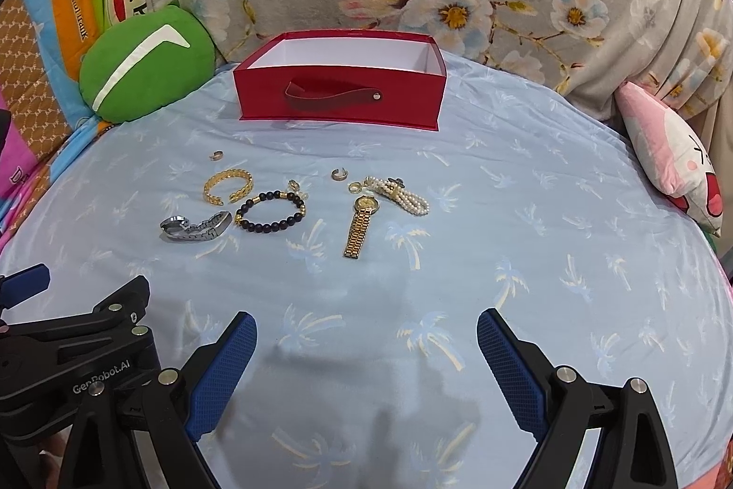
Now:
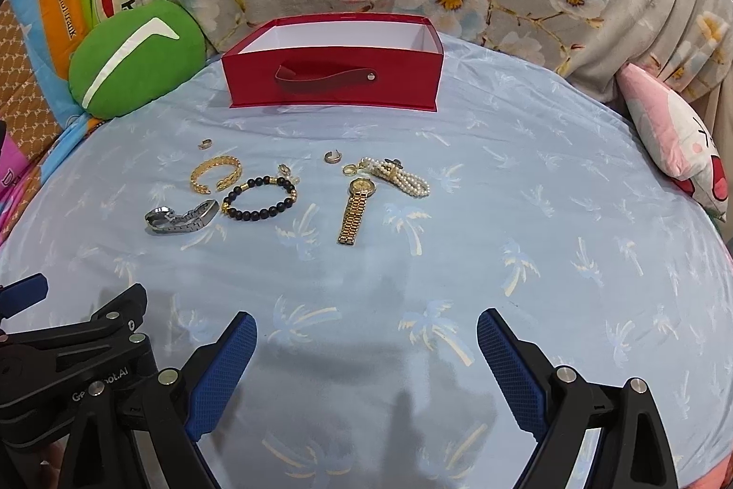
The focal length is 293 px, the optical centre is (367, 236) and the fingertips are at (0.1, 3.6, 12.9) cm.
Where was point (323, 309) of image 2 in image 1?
[329, 316]
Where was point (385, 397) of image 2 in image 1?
[382, 399]
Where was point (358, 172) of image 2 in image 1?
[363, 190]
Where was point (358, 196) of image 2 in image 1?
[362, 212]
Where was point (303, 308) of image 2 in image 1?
[311, 315]
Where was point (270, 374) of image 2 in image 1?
[279, 375]
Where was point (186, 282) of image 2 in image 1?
[199, 288]
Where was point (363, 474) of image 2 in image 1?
[360, 469]
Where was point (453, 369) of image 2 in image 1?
[441, 377]
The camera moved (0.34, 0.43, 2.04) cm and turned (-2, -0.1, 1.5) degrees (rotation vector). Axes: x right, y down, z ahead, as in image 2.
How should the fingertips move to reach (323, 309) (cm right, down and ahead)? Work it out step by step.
Match in image 1: (329, 316)
Lens distortion: small
Corrected for the turn = (329, 316) rotated by (2, 0.1, -1.5) degrees = (332, 306)
Parallax in x = 332 - 323 = 9 px, too small to triangulate
Depth ≈ 19.0 cm
Right of the camera ≈ -3.0 cm
Down from the camera ≈ 4.9 cm
From the fingertips = (right, down, depth) - fingertips = (-3.0, 4.9, 19.0) - (0.1, 3.6, 12.9) = (-3.1, 1.3, 6.1) cm
Between the fingers? no
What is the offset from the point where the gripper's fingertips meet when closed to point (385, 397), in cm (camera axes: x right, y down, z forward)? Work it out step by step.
Match in image 1: (382, 399)
Lens distortion: too large to triangulate
Depth ≈ 15.3 cm
Right of the camera ≈ 1.0 cm
Down from the camera ≈ 9.4 cm
From the fingertips = (right, down, depth) - fingertips = (1.0, 9.4, 15.3) - (0.1, 3.6, 12.9) = (0.9, 5.8, 2.4) cm
Between the fingers? no
